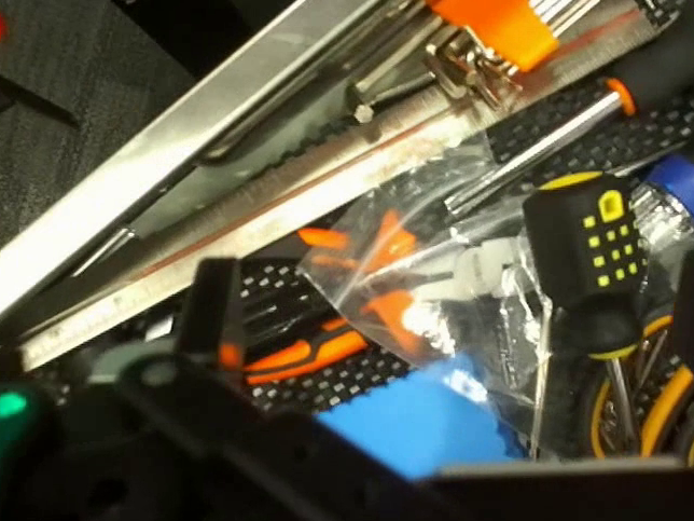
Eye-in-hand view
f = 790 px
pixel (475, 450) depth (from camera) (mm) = 252
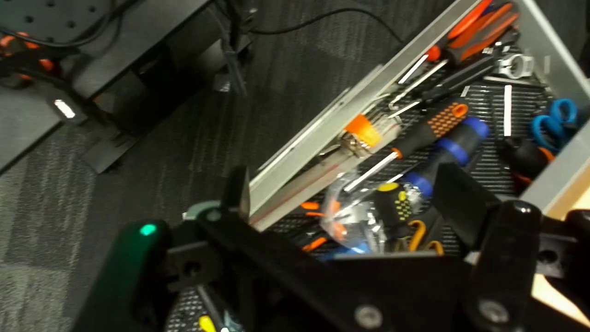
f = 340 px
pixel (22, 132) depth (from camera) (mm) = 317
